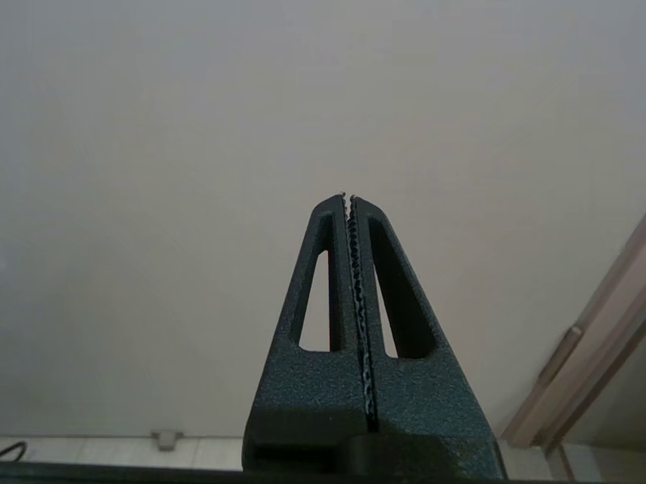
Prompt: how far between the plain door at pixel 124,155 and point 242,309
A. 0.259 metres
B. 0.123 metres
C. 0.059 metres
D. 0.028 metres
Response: A

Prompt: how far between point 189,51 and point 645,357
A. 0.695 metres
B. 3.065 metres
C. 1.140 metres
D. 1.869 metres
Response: A

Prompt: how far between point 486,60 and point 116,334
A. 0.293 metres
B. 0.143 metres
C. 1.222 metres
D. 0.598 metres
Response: D

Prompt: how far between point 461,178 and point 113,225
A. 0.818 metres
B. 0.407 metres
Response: B

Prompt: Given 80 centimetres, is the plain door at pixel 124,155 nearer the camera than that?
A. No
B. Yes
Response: B

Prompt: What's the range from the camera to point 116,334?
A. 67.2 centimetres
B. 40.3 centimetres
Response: A

